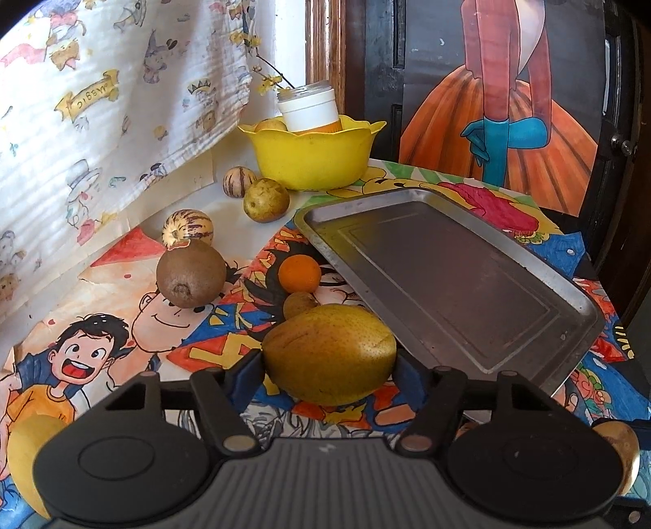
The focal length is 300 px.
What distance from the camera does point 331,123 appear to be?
1.254 ft

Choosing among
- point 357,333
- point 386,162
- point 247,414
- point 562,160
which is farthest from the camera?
point 562,160

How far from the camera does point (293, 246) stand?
30.2cm

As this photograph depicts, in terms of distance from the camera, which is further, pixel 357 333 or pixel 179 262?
pixel 179 262

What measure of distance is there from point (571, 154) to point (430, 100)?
0.439 metres

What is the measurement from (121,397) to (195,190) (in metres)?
0.373

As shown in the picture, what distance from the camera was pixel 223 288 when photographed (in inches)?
9.72

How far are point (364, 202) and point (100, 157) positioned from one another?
0.296 m

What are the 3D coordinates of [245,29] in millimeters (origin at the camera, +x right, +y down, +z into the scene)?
(-137, -425, 359)

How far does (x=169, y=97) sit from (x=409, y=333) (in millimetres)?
342

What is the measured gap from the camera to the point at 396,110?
2.197 feet

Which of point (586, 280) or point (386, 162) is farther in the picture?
point (386, 162)

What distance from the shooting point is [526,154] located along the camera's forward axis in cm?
63.2

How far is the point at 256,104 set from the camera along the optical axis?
0.441 metres

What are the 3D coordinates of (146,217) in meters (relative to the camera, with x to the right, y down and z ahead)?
(-0.206, -0.074, 0.293)

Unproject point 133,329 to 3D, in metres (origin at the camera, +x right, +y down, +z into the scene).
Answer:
(-0.154, 0.038, 0.202)

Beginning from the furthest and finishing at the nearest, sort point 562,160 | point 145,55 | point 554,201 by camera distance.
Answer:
point 554,201 > point 562,160 > point 145,55

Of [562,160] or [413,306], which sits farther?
[562,160]

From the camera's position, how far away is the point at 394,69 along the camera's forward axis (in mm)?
604

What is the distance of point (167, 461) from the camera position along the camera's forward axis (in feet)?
0.158

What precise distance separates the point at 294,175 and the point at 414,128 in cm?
47.0

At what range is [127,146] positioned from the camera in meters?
0.228

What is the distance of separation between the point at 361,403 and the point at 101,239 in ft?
0.887
